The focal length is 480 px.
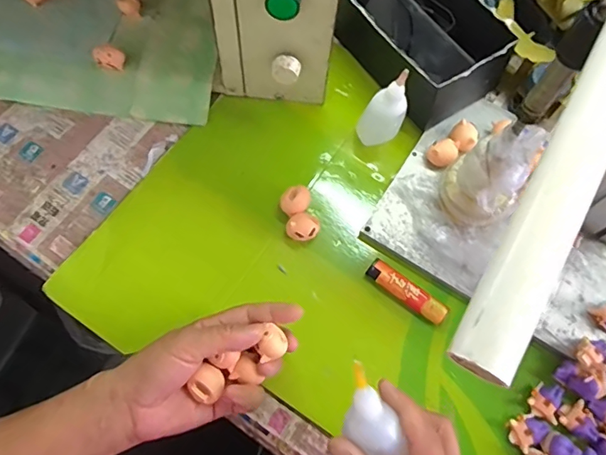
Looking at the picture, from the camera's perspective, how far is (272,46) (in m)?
0.425

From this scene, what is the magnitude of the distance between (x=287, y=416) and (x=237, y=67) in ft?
1.053

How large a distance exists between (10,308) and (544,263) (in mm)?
827

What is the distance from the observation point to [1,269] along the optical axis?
1.189m

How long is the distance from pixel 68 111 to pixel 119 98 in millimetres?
56

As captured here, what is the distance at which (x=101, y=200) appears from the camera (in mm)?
463

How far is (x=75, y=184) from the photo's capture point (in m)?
0.467

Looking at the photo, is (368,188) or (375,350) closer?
(375,350)

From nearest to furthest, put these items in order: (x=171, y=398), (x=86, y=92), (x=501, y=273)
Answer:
(x=501, y=273) → (x=171, y=398) → (x=86, y=92)

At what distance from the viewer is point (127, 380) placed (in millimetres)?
340

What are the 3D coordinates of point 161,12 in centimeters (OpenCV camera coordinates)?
(-15.5, -23.6, 52.4)

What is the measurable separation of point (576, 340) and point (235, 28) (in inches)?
15.79

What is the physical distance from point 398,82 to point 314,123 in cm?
12.7

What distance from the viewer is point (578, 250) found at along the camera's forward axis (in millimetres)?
452

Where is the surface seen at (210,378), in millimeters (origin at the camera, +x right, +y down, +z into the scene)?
(-68, 111, 353)

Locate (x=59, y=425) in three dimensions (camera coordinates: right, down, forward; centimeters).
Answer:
(-17.2, 14.0, 33.8)

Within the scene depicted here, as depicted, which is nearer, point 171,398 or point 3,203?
point 171,398

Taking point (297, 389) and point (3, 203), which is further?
point (3, 203)

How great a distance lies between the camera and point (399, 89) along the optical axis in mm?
423

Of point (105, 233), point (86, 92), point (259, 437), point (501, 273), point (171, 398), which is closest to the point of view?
point (501, 273)

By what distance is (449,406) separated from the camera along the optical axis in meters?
0.403

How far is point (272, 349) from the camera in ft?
1.170

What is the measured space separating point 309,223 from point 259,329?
0.123m
